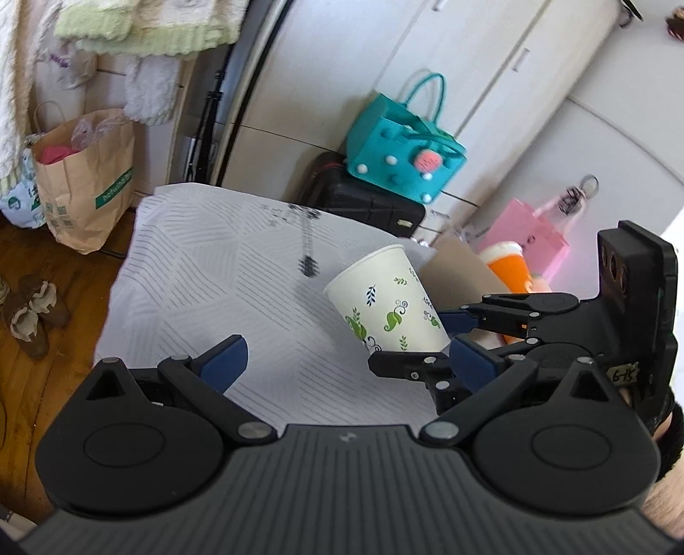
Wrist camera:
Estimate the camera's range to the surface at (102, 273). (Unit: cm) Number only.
80.7

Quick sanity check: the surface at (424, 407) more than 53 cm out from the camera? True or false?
False.

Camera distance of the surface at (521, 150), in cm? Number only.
106.4

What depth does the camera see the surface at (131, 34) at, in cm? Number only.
29.8

